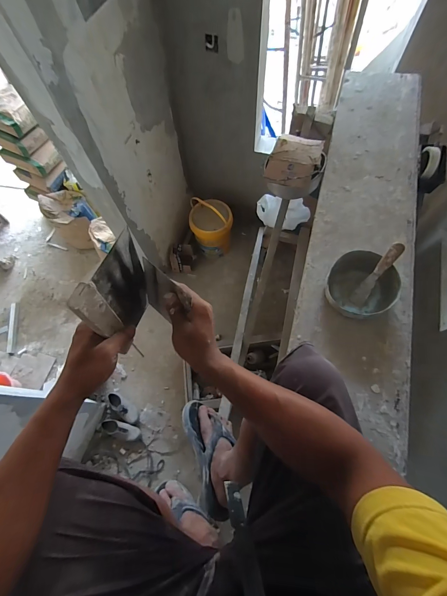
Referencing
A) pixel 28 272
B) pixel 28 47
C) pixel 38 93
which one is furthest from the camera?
pixel 28 272

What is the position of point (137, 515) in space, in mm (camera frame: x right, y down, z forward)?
(-116, 292, 364)

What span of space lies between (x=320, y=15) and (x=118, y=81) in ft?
4.295

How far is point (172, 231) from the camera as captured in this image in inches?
83.76

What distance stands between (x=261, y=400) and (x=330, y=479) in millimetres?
118

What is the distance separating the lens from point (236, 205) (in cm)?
209.1

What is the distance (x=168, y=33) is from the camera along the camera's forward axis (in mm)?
1336

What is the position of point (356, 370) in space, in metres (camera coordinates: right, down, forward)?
(0.303, 0.165, 0.616)

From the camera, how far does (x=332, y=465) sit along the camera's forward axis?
32.3 centimetres

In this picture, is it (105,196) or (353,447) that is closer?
(353,447)

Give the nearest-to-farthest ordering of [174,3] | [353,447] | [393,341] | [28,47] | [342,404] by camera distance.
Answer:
[353,447] → [342,404] → [393,341] → [28,47] → [174,3]

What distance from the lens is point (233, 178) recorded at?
1968 millimetres

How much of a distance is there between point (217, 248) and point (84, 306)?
1.939 metres

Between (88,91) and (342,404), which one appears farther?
(88,91)

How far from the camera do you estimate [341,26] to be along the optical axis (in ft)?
4.616

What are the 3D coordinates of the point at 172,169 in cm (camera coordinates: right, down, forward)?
(-34.9, -88.3, 185.9)

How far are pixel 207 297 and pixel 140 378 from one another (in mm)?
829

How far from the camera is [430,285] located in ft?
4.717

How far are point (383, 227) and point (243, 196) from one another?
1411 mm

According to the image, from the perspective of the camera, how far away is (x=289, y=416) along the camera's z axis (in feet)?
1.144

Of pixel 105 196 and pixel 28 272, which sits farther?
pixel 28 272

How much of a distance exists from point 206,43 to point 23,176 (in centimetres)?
171.3

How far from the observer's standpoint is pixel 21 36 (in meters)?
0.763
